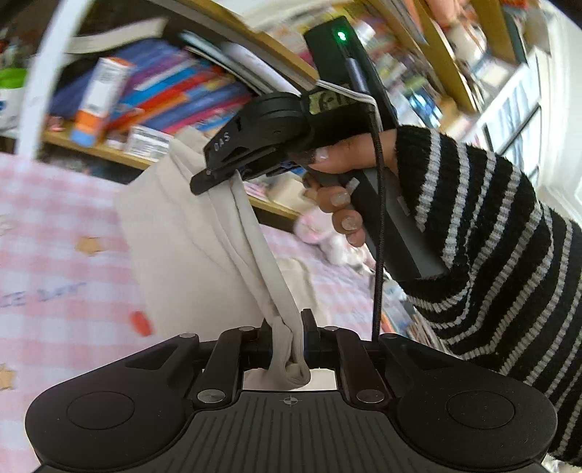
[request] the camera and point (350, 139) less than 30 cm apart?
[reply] yep
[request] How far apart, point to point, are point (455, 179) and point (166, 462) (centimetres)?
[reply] ~17.0 cm
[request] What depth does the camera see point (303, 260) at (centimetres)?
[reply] ~60.4 cm
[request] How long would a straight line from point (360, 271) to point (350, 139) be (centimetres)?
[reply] ~65.3 cm
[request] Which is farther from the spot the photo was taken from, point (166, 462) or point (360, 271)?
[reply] point (360, 271)
